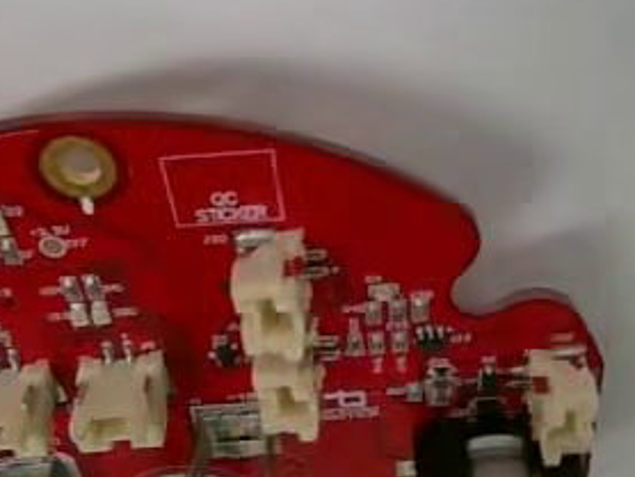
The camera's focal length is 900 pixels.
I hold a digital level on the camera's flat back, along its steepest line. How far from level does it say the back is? about 29°
